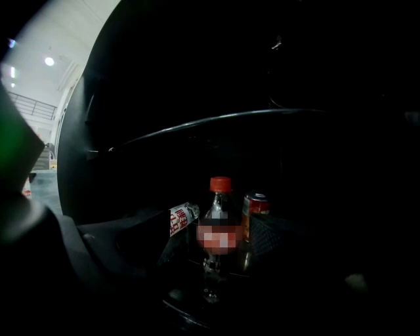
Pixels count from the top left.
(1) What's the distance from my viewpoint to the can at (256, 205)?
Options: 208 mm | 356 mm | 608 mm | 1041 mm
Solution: 208 mm
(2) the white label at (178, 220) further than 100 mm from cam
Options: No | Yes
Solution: Yes
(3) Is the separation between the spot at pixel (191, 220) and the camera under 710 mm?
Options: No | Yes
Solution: Yes
